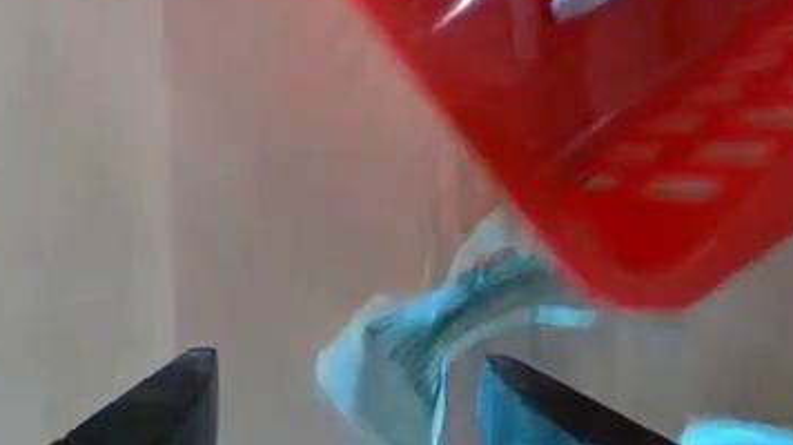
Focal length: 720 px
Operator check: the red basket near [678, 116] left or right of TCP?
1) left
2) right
2

